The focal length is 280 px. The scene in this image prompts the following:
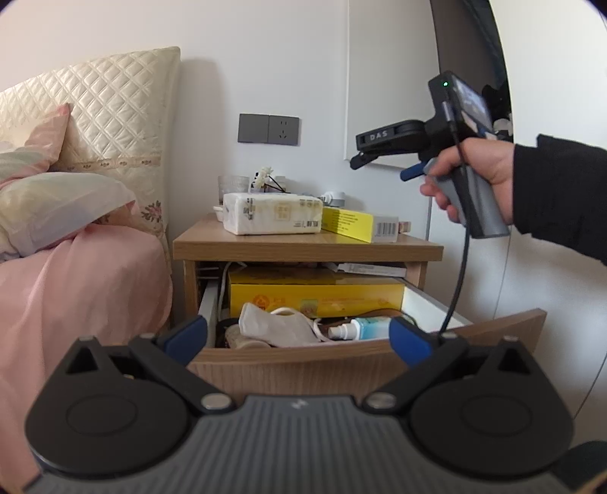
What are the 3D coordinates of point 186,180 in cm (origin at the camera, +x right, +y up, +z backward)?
(-31.0, 19.6, -70.1)

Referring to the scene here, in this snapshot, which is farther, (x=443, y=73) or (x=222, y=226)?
(x=222, y=226)

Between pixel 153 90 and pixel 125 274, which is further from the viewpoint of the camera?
pixel 153 90

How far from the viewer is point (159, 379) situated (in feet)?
0.220

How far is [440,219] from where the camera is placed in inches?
32.04

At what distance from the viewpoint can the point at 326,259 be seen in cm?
36.0

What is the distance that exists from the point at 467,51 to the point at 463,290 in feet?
2.934

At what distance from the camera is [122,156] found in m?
0.526

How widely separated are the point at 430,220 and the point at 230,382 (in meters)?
0.885

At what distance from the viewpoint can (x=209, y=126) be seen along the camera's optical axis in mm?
681

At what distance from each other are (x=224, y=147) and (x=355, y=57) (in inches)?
18.95

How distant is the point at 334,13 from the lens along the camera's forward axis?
2.150 ft

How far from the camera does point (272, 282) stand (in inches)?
14.23

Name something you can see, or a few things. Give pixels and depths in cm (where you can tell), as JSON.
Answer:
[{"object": "spray bottle", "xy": [360, 330], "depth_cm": 35.7}, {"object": "black sleeve", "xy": [560, 190]}, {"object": "crumpled mask", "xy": [276, 326], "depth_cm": 31.4}, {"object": "yellow carton", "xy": [314, 290], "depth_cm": 37.4}]

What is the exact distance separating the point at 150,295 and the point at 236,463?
1.568ft

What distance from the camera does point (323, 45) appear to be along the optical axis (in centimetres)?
68.1

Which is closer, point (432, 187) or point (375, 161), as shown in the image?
point (432, 187)

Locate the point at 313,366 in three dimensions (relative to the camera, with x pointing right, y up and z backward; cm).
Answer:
(0.7, -6.4, -15.0)
